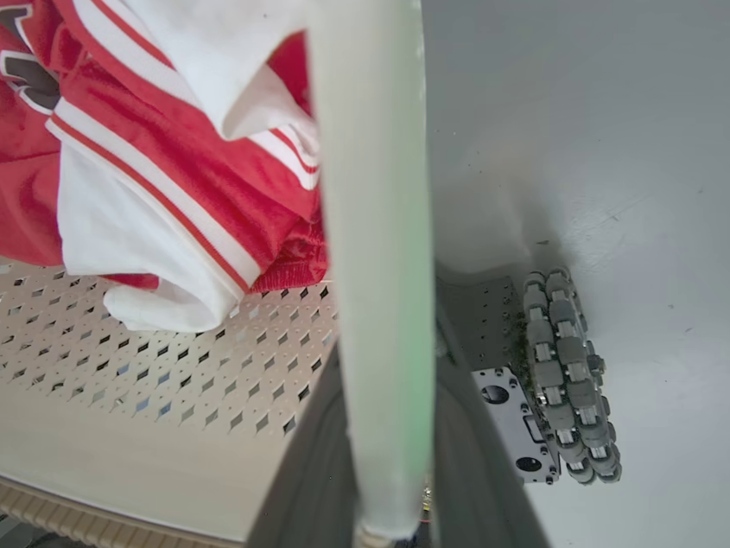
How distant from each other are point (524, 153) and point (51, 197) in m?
0.37

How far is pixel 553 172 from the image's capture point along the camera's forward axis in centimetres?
40.2

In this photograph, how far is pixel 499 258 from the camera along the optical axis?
462 mm

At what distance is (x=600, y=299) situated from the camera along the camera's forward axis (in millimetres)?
448

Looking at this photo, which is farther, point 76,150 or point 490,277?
point 490,277

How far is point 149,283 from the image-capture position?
0.21m

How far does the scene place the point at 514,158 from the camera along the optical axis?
40.7 cm

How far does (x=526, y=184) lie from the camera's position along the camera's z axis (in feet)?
1.36

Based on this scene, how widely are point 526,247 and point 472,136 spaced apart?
13.0cm

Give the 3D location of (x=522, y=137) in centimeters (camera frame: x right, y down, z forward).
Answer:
(14.8, -12.9, 39.6)

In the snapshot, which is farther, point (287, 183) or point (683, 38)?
point (683, 38)

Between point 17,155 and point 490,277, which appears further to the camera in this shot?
point 490,277

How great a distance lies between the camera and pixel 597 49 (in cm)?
34.4

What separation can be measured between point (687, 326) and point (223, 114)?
49.7 centimetres

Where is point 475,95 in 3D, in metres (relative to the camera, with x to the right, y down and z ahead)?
(0.102, -0.166, 0.391)

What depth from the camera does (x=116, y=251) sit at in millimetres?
193

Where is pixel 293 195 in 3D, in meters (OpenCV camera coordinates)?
(-0.030, -0.033, 0.182)

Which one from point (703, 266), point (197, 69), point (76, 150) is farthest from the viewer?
point (703, 266)

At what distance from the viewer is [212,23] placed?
0.14 metres

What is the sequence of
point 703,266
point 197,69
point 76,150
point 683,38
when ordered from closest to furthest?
point 197,69, point 76,150, point 683,38, point 703,266

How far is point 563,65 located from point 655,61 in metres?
0.07

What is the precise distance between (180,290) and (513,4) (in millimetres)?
344

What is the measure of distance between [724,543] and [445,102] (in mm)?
730
